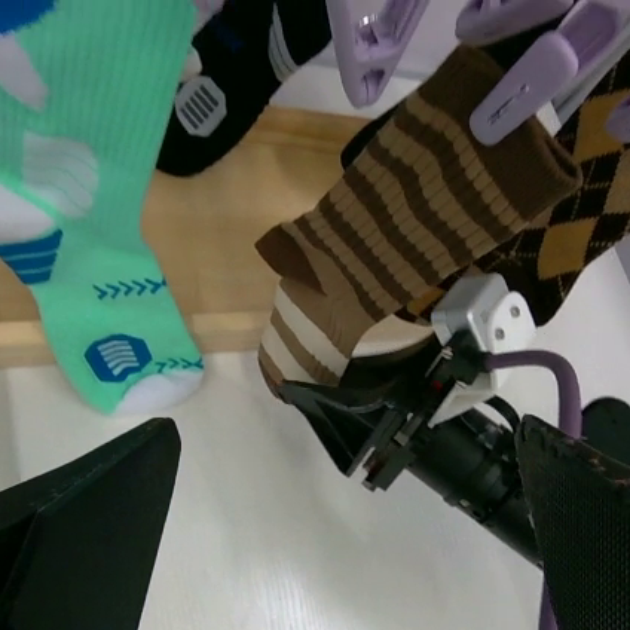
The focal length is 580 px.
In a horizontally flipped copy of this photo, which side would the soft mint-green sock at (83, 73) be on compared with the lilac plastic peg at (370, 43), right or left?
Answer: right
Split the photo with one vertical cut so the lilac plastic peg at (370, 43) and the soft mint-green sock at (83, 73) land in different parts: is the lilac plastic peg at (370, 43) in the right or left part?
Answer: right
